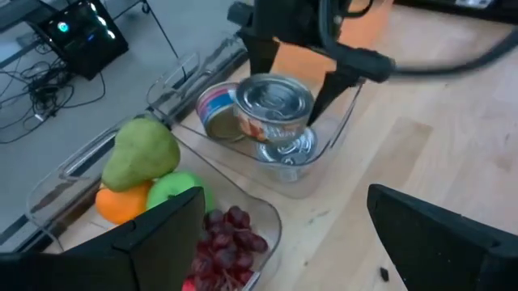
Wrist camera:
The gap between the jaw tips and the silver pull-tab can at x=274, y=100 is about 7 inches.
